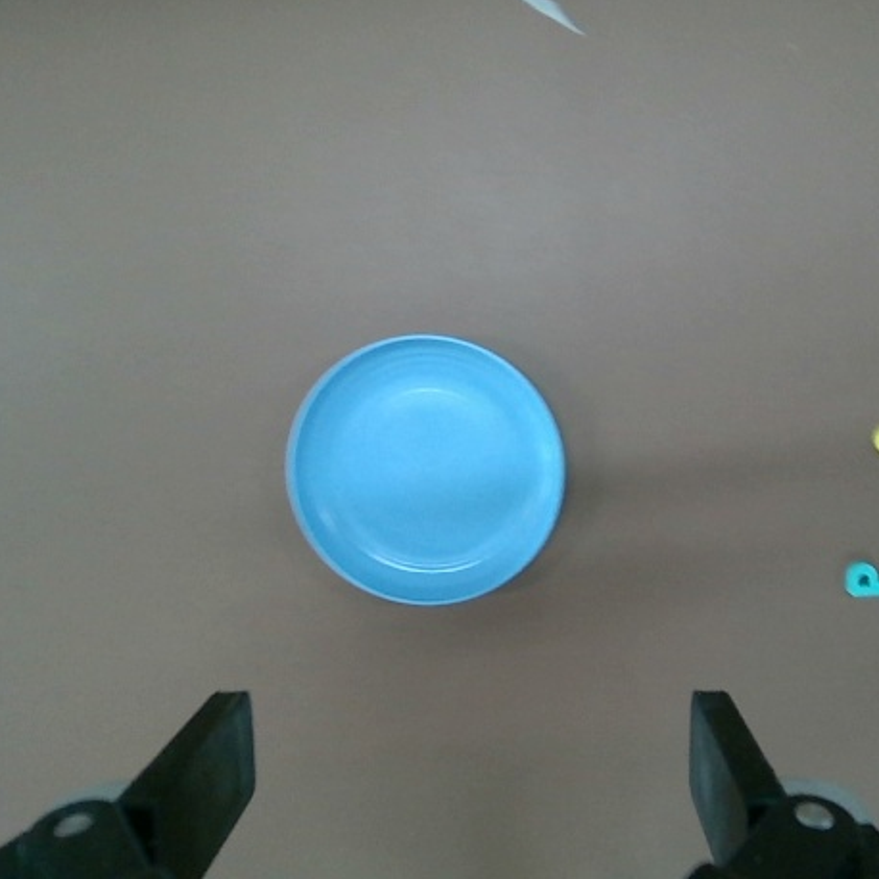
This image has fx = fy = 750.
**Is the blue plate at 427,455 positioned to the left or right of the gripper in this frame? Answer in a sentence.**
The answer is left.

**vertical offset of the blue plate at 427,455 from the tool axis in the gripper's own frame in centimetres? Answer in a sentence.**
The blue plate at 427,455 is 0.7 centimeters up.

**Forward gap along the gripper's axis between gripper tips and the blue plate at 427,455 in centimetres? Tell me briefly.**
Approximately 38.7 centimeters.

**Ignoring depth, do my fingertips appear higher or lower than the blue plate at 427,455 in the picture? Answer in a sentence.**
In the picture, the fingertips appear lower than the blue plate at 427,455.

